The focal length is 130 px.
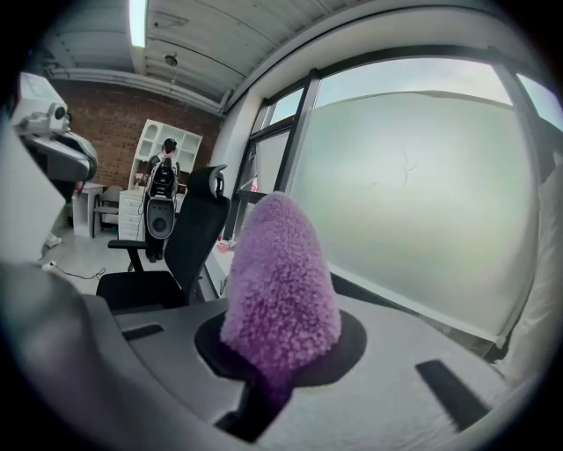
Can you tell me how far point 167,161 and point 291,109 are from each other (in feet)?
5.188

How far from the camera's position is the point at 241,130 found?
1.626 metres

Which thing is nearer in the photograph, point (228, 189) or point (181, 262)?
point (181, 262)

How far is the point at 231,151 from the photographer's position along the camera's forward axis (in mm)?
1643

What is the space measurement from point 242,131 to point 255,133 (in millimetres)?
205

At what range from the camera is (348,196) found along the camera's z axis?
2.500ft

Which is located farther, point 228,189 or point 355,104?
point 228,189

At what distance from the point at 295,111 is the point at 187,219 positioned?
1.567 meters

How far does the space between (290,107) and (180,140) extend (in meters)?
1.902

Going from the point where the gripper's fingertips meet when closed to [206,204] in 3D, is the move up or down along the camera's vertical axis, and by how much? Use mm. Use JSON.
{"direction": "up", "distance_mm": 120}

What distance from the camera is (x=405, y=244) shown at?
19.84 inches

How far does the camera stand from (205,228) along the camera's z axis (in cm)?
49.6

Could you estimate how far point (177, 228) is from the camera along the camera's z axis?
634 millimetres

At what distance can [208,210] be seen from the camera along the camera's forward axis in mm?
523

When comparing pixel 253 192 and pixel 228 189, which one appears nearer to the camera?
pixel 253 192

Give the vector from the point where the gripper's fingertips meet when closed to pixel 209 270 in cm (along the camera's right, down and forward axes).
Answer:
(-79.0, 50.3, 116.4)

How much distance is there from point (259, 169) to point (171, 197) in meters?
1.149

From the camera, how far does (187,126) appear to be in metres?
1.884

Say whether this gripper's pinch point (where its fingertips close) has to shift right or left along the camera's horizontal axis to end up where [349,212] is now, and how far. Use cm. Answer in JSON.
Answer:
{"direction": "right", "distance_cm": 40.7}

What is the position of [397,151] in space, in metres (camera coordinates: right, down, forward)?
(0.636, -0.377, 0.553)

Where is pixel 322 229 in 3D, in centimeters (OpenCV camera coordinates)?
(26.5, 6.8, 87.5)

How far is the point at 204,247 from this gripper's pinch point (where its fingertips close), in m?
0.467

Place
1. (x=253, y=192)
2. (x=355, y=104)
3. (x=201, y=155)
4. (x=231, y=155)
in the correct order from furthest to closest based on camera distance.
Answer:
(x=201, y=155) → (x=231, y=155) → (x=253, y=192) → (x=355, y=104)

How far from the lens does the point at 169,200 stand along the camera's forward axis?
3.984 ft

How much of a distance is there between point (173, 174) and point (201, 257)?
136.9cm

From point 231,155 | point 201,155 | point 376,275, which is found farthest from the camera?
point 201,155

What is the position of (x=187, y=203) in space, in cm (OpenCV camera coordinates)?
(-54.4, -9.4, 65.4)
